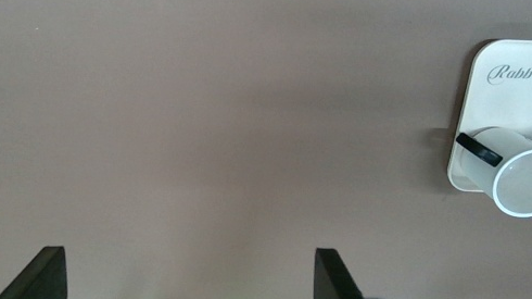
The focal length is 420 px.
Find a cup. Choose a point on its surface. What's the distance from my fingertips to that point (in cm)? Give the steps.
Where the fingertips would meet: at (189, 271), depth ~ 16.4 cm
Cup: at (496, 170), depth ~ 51.8 cm
Forward = object depth - fingertip depth = 51.8 - 16.4 = 35.4 cm
Right of the fingertips ~ 35.8 cm
Down from the fingertips ~ 0.9 cm
Distance = sqrt(forward**2 + right**2 + down**2) = sqrt(35.4**2 + 35.8**2 + 0.9**2) = 50.4 cm
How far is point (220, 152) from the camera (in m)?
0.601
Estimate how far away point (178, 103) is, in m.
0.578
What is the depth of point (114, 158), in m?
0.605
